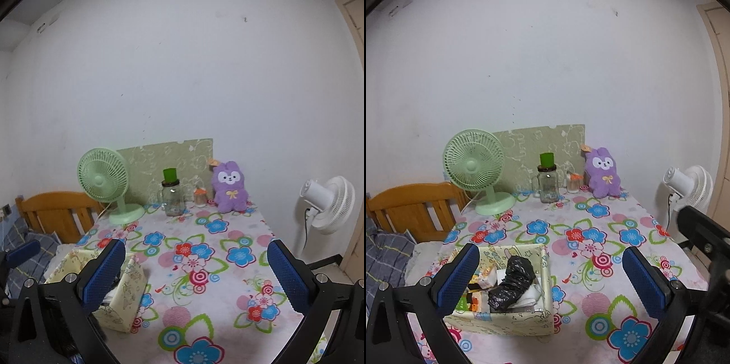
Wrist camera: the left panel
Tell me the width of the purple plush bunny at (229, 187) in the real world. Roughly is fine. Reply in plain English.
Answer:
The physical width of the purple plush bunny at (229, 187) comes out to 132 millimetres.
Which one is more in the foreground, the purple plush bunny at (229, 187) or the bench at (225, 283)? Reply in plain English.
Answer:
Between the purple plush bunny at (229, 187) and the bench at (225, 283), the lens is nearest to the bench.
